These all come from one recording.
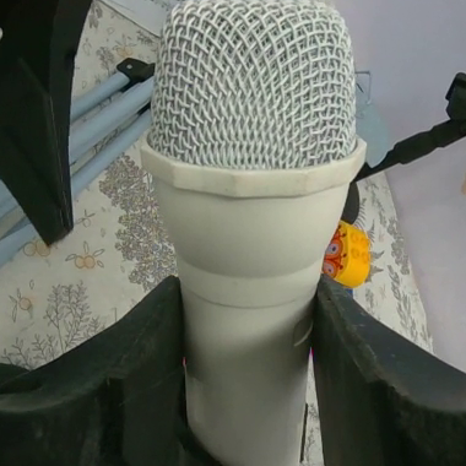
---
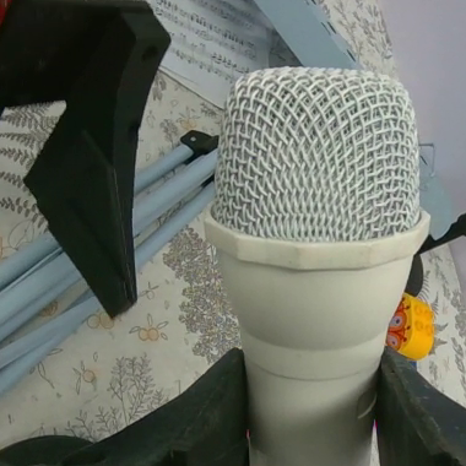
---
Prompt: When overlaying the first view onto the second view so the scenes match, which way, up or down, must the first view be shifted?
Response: down

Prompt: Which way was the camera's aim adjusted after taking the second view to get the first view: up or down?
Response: down

